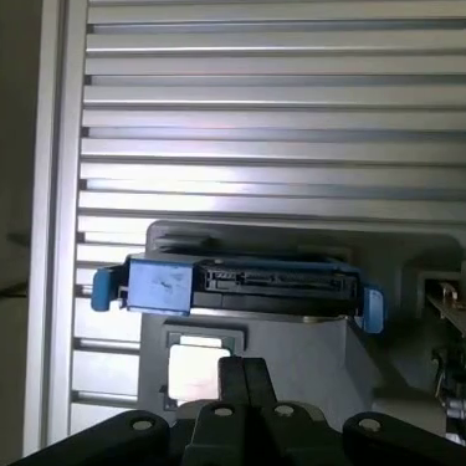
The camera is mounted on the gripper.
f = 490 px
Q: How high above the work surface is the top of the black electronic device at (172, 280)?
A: Its top is 16.9 centimeters up.
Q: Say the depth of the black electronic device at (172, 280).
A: 19.8 centimeters, roughly.
